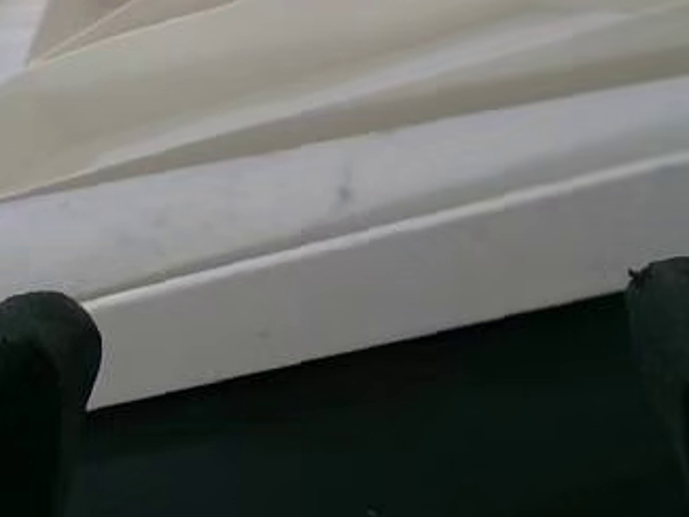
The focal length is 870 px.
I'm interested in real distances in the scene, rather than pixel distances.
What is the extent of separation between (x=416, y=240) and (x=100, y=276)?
6.3cm

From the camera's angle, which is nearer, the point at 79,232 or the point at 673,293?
the point at 673,293

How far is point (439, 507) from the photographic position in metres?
0.156

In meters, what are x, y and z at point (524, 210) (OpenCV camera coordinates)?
(0.032, -0.009, 0.155)

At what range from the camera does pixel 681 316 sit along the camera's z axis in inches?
3.52

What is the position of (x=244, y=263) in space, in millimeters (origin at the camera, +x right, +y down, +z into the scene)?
(-20, 1, 166)

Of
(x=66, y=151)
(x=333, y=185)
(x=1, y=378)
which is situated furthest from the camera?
(x=66, y=151)

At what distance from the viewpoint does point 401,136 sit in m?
0.171

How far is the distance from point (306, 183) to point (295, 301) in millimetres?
24

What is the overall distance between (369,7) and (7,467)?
0.677 ft

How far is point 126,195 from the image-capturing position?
176 mm

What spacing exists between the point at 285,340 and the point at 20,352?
0.335 feet

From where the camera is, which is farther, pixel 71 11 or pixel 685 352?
pixel 71 11

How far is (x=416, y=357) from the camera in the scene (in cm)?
18.3

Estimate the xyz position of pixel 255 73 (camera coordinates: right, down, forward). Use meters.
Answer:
(-0.027, -0.056, 0.256)

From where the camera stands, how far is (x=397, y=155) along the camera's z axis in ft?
0.549

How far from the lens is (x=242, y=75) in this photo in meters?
0.256

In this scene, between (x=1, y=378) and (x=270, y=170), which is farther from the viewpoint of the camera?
(x=270, y=170)

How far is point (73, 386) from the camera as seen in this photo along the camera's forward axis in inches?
3.47

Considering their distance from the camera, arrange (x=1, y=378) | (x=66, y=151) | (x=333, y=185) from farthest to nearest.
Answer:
(x=66, y=151)
(x=333, y=185)
(x=1, y=378)

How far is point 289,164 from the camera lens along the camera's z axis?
0.172 m

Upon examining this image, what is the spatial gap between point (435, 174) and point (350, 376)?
49 mm
